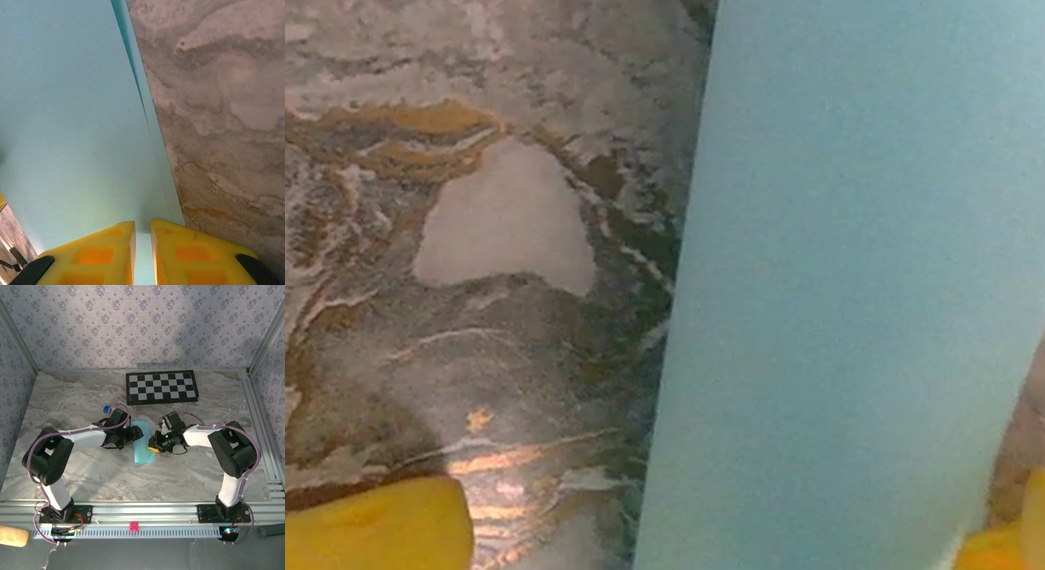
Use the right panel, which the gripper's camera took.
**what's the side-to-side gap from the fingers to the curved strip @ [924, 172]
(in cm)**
Right 1.7 cm

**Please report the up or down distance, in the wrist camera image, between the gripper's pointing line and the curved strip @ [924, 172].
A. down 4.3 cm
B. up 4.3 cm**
B.

